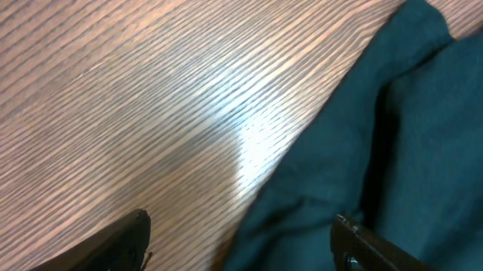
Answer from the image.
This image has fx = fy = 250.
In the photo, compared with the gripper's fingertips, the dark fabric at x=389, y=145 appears higher.
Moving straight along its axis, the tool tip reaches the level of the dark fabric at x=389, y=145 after 9.3 centimetres.
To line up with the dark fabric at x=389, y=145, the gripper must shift right.
